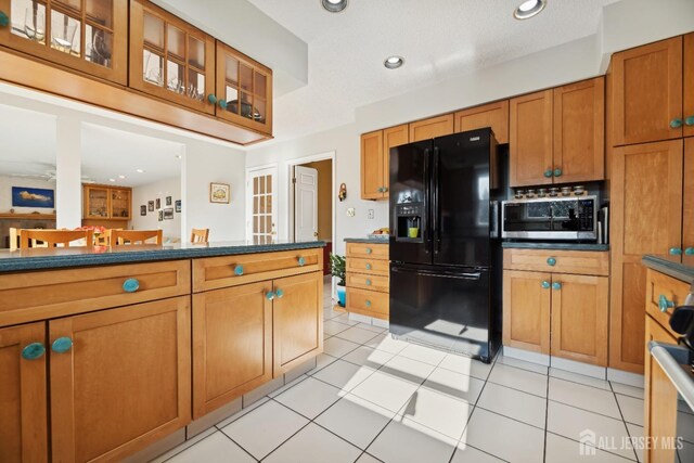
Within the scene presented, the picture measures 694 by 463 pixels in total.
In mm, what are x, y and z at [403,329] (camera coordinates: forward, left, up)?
(2586, -526, -901)

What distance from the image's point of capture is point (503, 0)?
6.06ft

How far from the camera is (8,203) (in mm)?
7453

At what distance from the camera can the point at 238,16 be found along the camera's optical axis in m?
1.88

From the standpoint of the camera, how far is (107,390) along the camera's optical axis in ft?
3.45

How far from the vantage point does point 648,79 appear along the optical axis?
1.82 m

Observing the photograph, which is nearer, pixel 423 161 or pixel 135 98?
pixel 135 98

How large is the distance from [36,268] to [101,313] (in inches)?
9.7

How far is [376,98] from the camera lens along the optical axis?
3.27m

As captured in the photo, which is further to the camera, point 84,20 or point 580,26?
point 580,26

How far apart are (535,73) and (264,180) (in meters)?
4.18

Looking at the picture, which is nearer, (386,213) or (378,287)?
(378,287)

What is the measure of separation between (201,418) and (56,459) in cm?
54

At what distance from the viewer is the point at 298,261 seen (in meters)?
1.83

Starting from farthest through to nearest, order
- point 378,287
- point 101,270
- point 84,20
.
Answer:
point 378,287 → point 84,20 → point 101,270

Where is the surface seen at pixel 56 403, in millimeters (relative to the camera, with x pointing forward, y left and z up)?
(927, 961, -571)

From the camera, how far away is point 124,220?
10.0 metres

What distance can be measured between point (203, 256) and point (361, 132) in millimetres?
2700

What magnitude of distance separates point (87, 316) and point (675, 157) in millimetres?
3147

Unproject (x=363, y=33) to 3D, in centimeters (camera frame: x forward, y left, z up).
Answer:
(218, -13, 154)

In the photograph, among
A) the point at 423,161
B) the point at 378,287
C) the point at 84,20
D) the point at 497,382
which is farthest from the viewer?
the point at 378,287

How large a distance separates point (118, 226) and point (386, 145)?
11.0m

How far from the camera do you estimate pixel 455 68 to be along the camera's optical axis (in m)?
2.65
